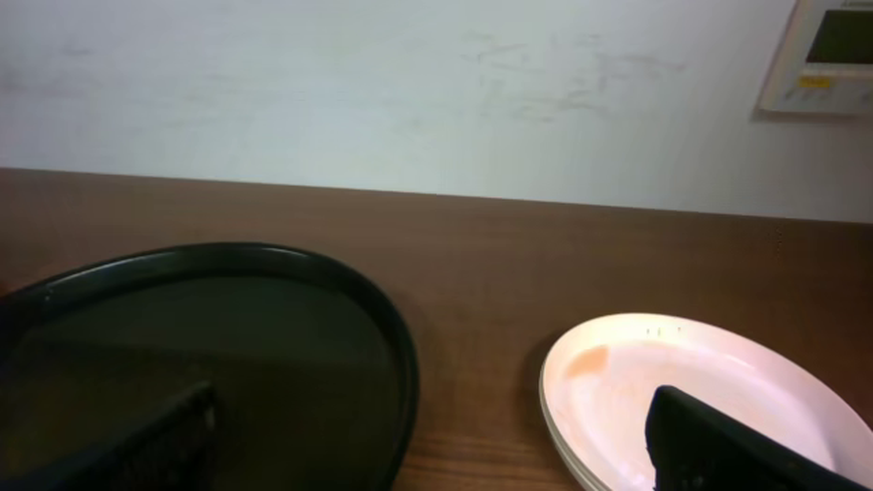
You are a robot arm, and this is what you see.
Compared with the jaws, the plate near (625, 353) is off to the right.
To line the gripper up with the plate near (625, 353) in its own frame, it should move 6 in to the right and 6 in down.
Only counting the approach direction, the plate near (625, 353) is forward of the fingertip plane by 8 in.
